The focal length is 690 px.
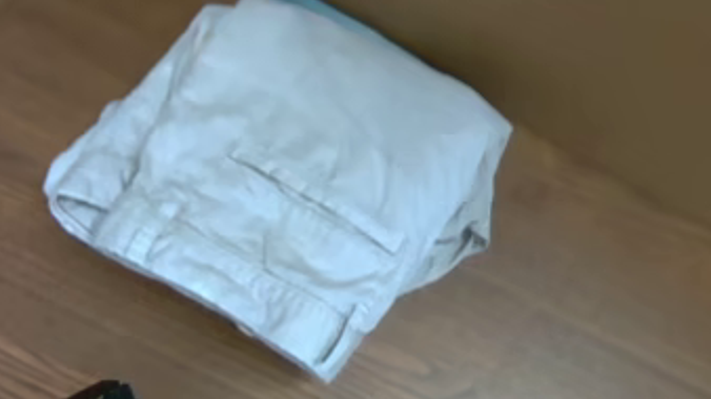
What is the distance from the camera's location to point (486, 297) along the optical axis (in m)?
0.587

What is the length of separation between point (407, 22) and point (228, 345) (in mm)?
310

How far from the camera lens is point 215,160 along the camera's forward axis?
19.40 inches

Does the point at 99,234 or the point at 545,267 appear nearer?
the point at 99,234

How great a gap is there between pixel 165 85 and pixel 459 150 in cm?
22.2

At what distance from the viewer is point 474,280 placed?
59.2cm

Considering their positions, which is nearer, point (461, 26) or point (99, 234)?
point (99, 234)

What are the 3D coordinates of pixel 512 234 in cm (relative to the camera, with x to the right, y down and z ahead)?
(14.4, 3.2, 61.5)

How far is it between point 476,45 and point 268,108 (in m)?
0.194

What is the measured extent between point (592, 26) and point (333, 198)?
0.233m

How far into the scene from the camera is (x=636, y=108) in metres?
0.548

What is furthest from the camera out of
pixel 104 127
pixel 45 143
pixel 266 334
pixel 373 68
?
pixel 45 143

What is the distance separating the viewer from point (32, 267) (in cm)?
55.8

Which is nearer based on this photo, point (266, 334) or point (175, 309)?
point (266, 334)

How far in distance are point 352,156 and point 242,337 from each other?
0.167 metres

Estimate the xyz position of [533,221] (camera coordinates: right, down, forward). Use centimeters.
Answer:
(16.6, 2.1, 62.3)

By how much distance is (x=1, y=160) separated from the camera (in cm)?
59.0

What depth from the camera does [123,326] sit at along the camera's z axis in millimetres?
547

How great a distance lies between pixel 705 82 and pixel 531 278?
0.741ft

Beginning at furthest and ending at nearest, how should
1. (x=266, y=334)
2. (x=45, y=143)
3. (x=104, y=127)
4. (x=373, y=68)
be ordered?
(x=45, y=143)
(x=373, y=68)
(x=104, y=127)
(x=266, y=334)

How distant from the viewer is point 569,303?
1.943 ft

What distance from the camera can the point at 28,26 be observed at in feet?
2.110

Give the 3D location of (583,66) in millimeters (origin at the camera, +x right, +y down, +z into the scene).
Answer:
(187, -109, 536)
